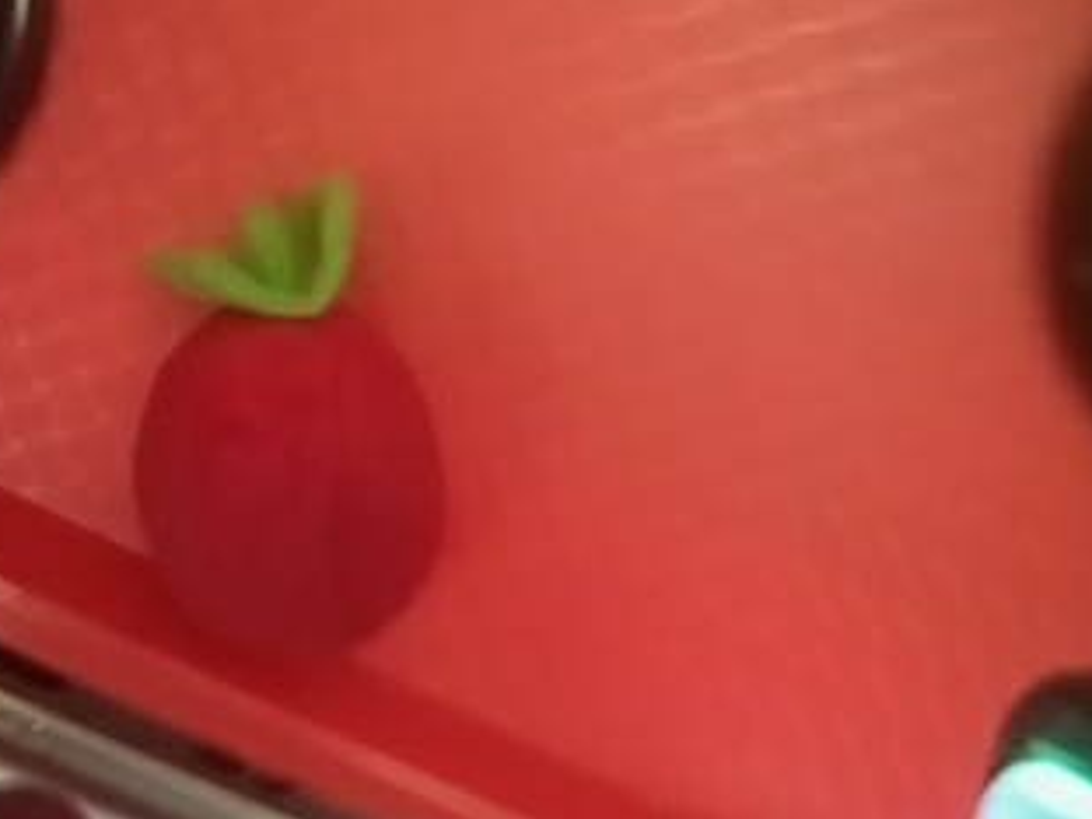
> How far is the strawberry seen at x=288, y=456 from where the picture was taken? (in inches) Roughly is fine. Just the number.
6
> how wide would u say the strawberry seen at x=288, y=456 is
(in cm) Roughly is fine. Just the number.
4
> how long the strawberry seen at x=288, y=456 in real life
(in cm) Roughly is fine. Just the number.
6
